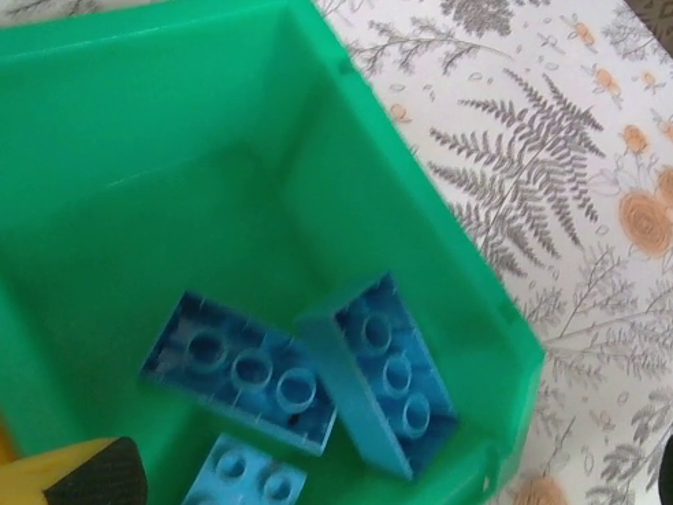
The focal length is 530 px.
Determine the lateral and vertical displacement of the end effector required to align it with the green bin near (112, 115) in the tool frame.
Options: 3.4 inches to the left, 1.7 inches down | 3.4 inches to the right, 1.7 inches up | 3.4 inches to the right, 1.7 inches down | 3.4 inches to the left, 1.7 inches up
3.4 inches to the left, 1.7 inches up

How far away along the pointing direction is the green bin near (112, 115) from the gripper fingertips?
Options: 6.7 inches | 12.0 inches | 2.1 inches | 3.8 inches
3.8 inches

